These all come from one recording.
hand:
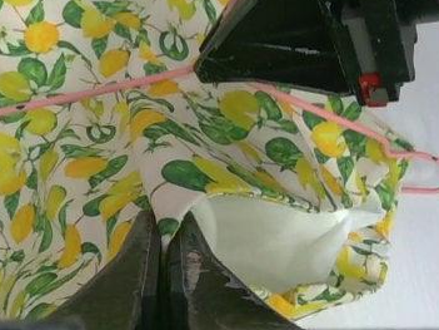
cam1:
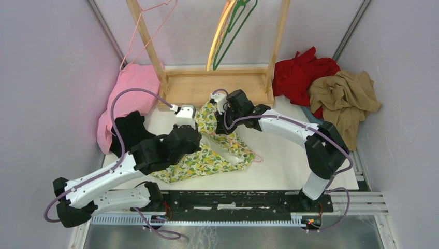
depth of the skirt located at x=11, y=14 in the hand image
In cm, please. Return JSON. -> {"answer_cm": 35.3}
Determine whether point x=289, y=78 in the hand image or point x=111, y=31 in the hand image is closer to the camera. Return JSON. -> {"answer": "point x=289, y=78 in the hand image"}
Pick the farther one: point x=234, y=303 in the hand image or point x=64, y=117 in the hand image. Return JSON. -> {"answer": "point x=64, y=117 in the hand image"}
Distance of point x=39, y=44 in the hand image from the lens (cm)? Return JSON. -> {"answer_cm": 35.6}
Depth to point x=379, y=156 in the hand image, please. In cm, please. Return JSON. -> {"answer_cm": 39.6}
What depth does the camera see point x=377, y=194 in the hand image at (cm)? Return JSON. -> {"answer_cm": 38.9}
